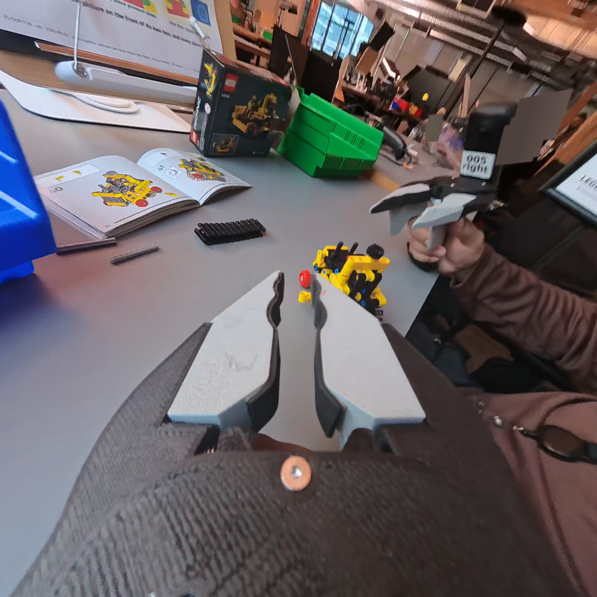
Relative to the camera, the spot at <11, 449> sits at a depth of 11.3 cm.
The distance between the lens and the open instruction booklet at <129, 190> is 25.1 cm.
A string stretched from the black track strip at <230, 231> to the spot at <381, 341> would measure 22.4 cm.
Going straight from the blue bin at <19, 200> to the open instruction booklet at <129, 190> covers 12.4 cm.
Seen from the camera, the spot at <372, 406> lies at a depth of 6.6 cm.
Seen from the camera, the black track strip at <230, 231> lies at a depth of 26.7 cm.
